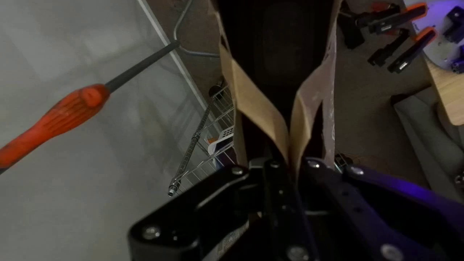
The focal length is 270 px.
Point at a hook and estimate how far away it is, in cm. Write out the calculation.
Position in the image: (68, 116)
Endpoints: (78, 89), (94, 115)
Apparent size = sqrt((94 - 78)^2 + (115 - 89)^2) = 31 px
Real size ≈ 2.4 cm
Depth = focal length * real size / apparent size = 270 * 2.4 / 31 = 20.9 cm
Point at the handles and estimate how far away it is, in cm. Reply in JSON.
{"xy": [290, 141], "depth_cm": 14.0}
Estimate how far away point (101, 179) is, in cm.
72.8
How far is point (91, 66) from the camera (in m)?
0.889
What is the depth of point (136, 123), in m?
0.966
